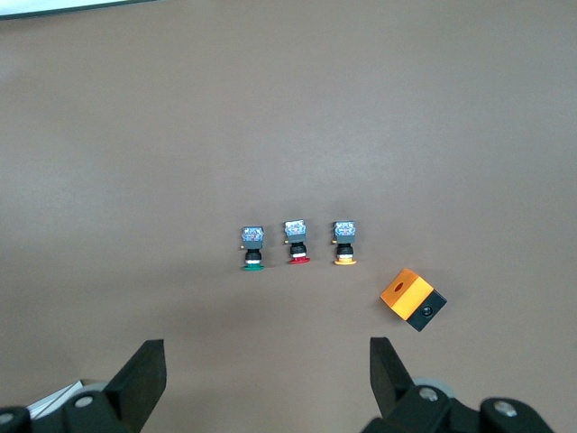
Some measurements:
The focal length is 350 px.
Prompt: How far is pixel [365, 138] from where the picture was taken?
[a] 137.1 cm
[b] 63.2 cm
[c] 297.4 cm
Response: [b]

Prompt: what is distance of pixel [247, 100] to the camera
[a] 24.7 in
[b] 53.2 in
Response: [a]

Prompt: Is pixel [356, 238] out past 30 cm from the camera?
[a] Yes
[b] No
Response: [a]

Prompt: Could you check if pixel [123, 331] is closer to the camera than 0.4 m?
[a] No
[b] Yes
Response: [a]

